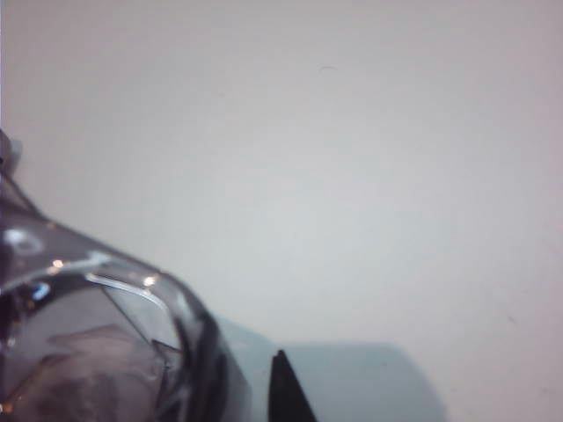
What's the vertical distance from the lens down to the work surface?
146mm

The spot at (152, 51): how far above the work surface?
0mm

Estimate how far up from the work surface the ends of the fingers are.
47mm

